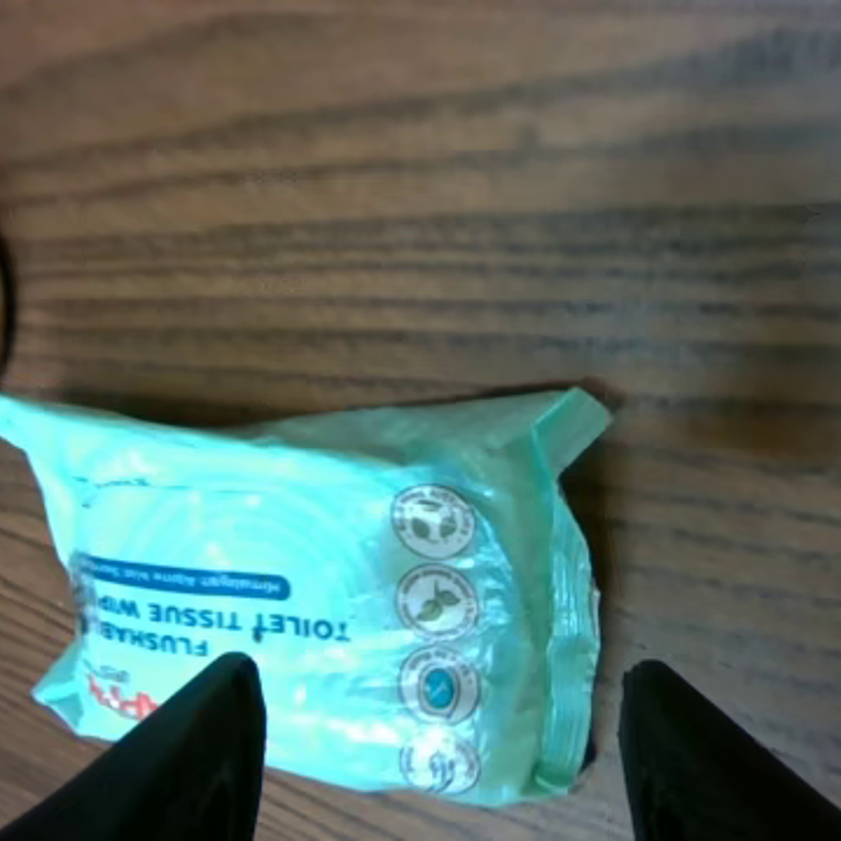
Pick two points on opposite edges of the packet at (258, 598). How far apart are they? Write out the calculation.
Physical size ≈ 10.1 cm
Edge pixels: (76, 599), (597, 597)
Size in pixels = sqrt((597 - 76)^2 + (599 - 597)^2) = 521 px
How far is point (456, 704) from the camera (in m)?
0.131
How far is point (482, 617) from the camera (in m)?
0.127
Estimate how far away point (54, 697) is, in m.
0.164
